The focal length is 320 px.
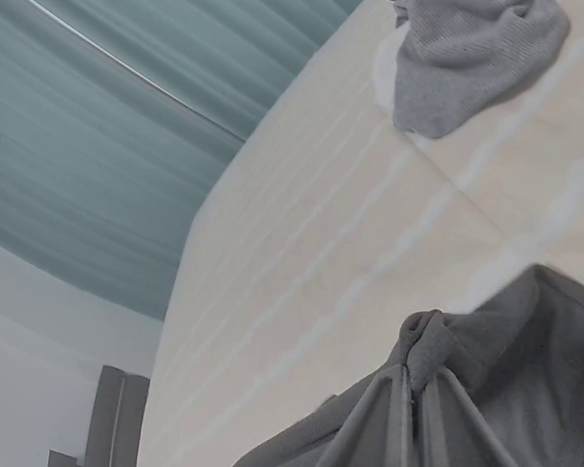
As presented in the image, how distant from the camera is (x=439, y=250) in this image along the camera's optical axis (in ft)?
0.629

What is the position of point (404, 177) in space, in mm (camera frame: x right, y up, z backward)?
(95, 48, -258)

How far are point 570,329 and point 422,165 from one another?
0.179 m

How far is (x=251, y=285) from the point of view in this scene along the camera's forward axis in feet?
1.537

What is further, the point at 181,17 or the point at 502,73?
the point at 181,17

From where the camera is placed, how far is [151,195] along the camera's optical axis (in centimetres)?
179.8

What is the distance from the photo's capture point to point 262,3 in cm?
118.6

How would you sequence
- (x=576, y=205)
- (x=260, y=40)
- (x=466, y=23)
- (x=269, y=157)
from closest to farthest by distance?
1. (x=576, y=205)
2. (x=466, y=23)
3. (x=269, y=157)
4. (x=260, y=40)

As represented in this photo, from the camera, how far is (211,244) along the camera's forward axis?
870 millimetres

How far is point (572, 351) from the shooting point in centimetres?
9.1

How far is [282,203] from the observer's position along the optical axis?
1.666 feet

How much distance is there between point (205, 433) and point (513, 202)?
18.33 inches

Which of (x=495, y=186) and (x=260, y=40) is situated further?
(x=260, y=40)

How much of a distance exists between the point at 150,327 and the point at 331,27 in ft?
7.606

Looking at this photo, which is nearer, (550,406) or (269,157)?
(550,406)

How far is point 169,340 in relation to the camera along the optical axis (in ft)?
2.845

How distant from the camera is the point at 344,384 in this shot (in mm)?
221

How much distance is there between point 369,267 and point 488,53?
18.8 cm

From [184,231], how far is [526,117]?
196.4 centimetres

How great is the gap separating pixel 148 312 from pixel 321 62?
7.314 ft

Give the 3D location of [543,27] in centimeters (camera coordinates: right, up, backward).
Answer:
(16.5, 14.8, -14.6)

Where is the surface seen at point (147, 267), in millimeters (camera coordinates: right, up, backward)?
(-959, -225, -2139)

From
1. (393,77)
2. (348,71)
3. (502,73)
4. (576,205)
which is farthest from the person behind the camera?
(348,71)
